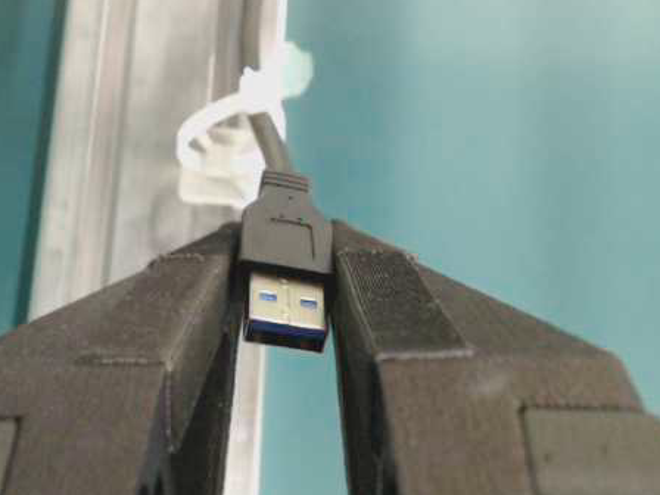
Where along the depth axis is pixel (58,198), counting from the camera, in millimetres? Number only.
246
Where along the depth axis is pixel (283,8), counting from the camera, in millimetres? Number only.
280
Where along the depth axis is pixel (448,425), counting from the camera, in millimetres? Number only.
78
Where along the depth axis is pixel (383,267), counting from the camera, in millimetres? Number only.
122
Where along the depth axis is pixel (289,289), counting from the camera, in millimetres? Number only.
144
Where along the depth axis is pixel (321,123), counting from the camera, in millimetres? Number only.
283
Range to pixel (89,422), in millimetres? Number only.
78
